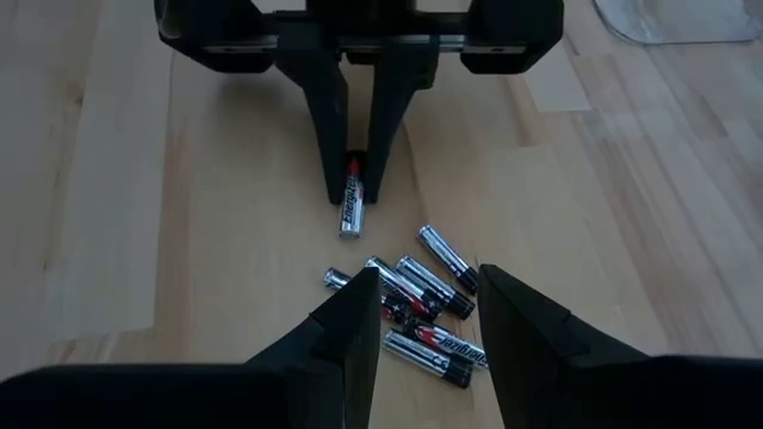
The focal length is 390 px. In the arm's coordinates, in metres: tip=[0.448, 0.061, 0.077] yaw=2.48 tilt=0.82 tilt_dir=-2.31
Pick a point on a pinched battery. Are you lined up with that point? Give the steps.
Pinched battery: at (352, 209)
Spot straight below the gripper: (394, 331)
Offset right in the image ≈ -0.022 m
Offset up in the image ≈ 0.062 m
Image right, in the arm's axes = (cos(yaw), sin(yaw)) = (cos(2.48), sin(2.48)) = (-0.789, 0.614)
Image up, in the arm's axes = (-sin(yaw), cos(yaw)) = (-0.614, -0.789)
Move = offset right · image right + offset up · image up = -0.022 · (-0.789, 0.614) + 0.062 · (-0.614, -0.789) = (-0.021, -0.062) m
Goal = tip + move = (0.448, 0.061) + (-0.021, -0.062) = (0.427, -0.001) m
Distance to move = √((-0.021)² + (-0.062)²) = 0.065 m
Lined up (within 0.02 m)? 0.065 ≥ 0.02, so no
